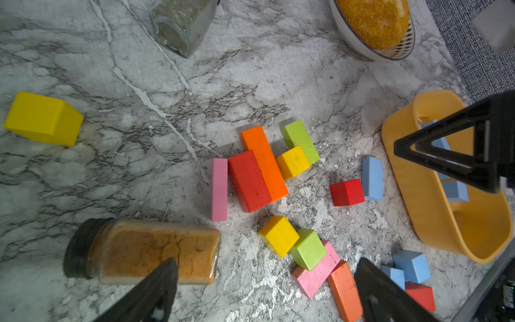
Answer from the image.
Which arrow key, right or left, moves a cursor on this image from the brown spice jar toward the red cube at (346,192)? right
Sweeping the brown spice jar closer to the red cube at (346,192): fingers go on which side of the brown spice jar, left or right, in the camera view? left
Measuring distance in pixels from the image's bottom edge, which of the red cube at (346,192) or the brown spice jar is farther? the red cube
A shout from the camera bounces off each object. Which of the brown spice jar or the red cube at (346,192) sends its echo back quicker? the brown spice jar
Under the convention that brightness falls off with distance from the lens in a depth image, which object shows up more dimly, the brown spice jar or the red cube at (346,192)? the red cube
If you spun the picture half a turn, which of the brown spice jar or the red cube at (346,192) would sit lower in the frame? the red cube
